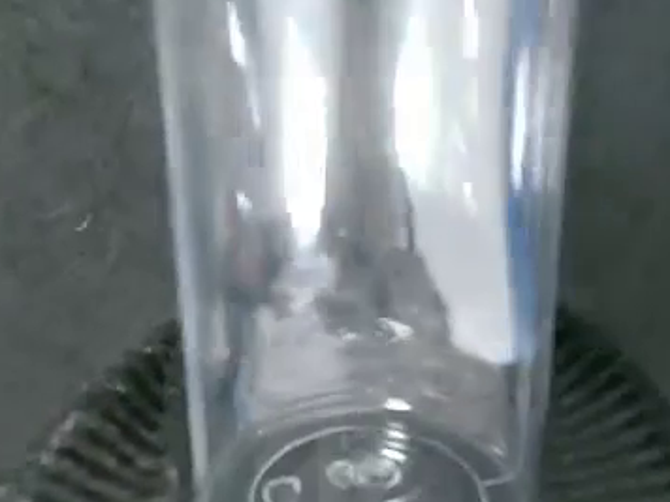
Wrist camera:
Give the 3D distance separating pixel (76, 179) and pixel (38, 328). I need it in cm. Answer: 2.5
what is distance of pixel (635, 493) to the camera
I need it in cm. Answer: 9.3
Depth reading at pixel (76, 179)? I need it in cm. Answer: 11.9
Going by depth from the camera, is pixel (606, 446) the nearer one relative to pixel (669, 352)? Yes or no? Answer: Yes.
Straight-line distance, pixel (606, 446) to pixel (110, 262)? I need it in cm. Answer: 7.2
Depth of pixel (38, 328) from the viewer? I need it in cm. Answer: 12.9
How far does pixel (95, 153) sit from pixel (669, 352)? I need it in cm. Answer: 9.2
